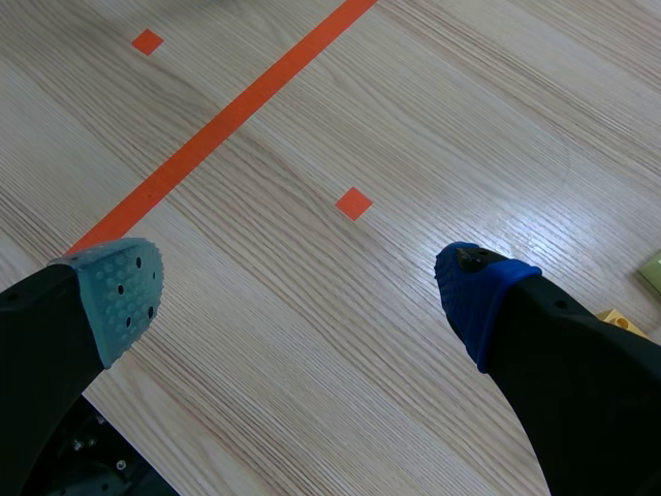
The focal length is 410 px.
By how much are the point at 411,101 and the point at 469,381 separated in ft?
0.71

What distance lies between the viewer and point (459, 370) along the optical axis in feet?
0.86

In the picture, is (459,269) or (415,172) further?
(415,172)

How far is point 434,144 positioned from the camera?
31.5 cm

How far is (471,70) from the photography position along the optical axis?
33.9 cm

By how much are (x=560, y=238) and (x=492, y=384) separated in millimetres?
120

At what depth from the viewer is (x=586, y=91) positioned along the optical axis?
0.34 meters

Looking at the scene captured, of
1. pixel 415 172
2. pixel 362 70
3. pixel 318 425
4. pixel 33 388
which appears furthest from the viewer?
pixel 362 70

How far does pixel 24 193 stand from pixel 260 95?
0.613 ft

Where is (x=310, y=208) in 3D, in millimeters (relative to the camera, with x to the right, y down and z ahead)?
(-19, -27, 293)

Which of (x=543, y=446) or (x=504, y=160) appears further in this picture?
(x=504, y=160)

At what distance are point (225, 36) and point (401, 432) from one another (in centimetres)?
33.4

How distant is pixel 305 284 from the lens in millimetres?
276

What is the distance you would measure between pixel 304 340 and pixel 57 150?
23.3 cm

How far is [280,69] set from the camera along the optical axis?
33.0 cm

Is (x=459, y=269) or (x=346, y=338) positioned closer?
(x=459, y=269)

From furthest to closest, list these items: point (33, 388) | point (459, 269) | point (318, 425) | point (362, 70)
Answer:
point (362, 70) > point (318, 425) > point (459, 269) > point (33, 388)

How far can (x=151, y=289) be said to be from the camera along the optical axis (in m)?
0.12

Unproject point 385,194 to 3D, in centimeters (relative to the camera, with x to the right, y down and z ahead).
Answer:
(3.6, -3.8, 29.9)

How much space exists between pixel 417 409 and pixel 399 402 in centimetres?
1.2

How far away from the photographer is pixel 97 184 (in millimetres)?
292

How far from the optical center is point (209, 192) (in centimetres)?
29.4

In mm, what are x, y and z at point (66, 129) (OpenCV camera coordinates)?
(-206, -89, 304)
